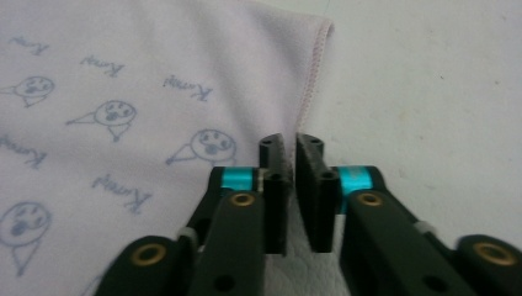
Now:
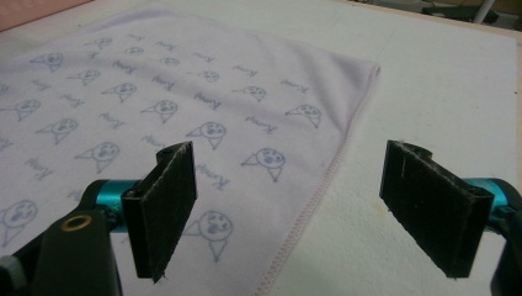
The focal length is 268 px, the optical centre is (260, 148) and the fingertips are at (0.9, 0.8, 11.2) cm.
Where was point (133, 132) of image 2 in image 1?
out of view
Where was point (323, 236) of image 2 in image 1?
out of view
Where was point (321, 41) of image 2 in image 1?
out of view
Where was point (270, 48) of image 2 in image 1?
[150, 11]
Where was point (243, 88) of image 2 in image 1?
[94, 108]
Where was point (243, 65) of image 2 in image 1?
[99, 55]
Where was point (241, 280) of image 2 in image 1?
out of view
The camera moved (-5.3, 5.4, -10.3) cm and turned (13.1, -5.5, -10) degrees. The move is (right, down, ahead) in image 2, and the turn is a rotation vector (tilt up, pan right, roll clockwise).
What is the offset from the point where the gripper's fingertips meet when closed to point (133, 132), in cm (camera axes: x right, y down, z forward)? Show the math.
Same point in image 1: out of view, so can't triangulate
Estimated depth ~ 21.3 cm
Right of the camera = (x - centre x) * depth / focal length = (133 - 260) * 21.3 / 268 = -10.1 cm
Down from the camera = (y - centre y) * depth / focal length = (132 - 148) * 21.3 / 268 = -1.3 cm
From the fingertips = (right, down, depth) - fingertips = (-10.1, -1.3, 21.3) - (0.9, 0.8, 11.2) = (-11.0, -2.1, 10.1) cm
Between the fingers? no
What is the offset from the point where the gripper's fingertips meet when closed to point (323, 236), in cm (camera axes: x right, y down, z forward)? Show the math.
Same point in image 1: out of view, so can't triangulate
Estimated depth ~ 15.2 cm
Right of the camera = (x - centre x) * depth / focal length = (323 - 260) * 15.2 / 268 = 3.6 cm
Down from the camera = (y - centre y) * depth / focal length = (236 - 148) * 15.2 / 268 = 5.0 cm
From the fingertips = (right, down, depth) - fingertips = (3.6, 5.0, 15.2) - (0.9, 0.8, 11.2) = (2.7, 4.2, 4.0) cm
Between the fingers? no
